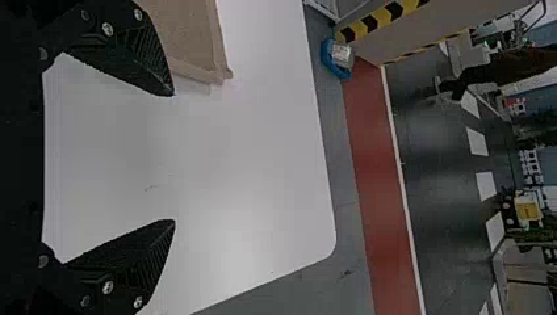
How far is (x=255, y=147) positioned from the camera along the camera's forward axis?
0.412 metres

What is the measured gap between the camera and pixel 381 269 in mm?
2216

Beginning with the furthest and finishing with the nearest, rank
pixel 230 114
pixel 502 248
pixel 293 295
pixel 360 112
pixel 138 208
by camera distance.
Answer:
pixel 502 248 → pixel 360 112 → pixel 293 295 → pixel 230 114 → pixel 138 208

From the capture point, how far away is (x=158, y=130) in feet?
1.027

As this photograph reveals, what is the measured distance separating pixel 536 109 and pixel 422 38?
1170.6 centimetres

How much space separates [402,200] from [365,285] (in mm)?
1046

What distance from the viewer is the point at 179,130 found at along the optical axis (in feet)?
1.086

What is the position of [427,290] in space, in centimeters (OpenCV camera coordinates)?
(143.0, 132.9, 279.3)

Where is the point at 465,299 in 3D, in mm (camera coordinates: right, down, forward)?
(2323, 1826, 3587)

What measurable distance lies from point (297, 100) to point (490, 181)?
7611 millimetres

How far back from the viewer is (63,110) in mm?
254

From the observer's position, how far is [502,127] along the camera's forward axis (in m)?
9.816

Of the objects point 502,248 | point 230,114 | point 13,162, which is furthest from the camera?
point 502,248

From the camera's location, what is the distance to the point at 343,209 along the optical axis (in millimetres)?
1972

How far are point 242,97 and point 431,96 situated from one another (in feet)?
14.630

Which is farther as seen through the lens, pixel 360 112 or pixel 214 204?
pixel 360 112

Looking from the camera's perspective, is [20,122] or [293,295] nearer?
[20,122]

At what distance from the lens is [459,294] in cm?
344.0

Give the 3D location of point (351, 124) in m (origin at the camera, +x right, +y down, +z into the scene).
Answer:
(0.547, -0.258, 2.275)

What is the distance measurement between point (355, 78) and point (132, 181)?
2433 mm

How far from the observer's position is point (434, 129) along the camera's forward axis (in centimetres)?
397.8

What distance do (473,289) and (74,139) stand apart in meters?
5.008

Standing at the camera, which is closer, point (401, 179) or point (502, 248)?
point (401, 179)
